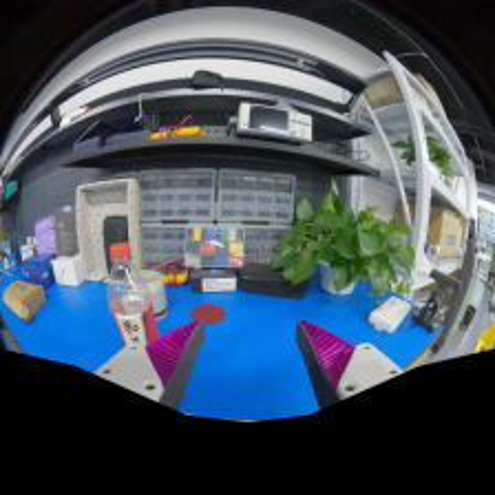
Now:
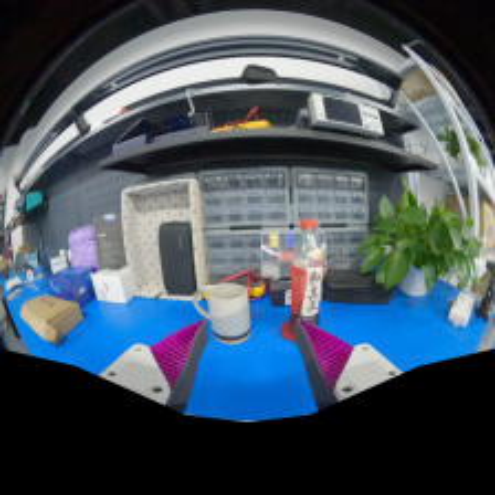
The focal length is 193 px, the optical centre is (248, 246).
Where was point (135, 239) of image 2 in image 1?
[86, 229]
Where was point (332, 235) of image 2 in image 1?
[254, 231]
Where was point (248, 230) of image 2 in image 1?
[177, 224]
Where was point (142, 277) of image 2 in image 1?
[91, 263]
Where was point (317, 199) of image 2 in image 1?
[240, 199]
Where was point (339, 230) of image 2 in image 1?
[261, 228]
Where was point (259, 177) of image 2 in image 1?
[189, 177]
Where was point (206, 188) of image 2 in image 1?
[144, 186]
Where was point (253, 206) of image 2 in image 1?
[182, 203]
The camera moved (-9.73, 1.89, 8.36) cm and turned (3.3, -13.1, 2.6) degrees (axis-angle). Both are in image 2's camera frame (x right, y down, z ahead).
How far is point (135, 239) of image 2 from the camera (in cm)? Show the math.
Match in image 1: (86, 229)
Lens distortion: too large to triangulate
Depth ~ 56.8 cm
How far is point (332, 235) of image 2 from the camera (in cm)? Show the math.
Match in image 1: (254, 231)
Lens distortion: too large to triangulate
Depth ~ 58.6 cm
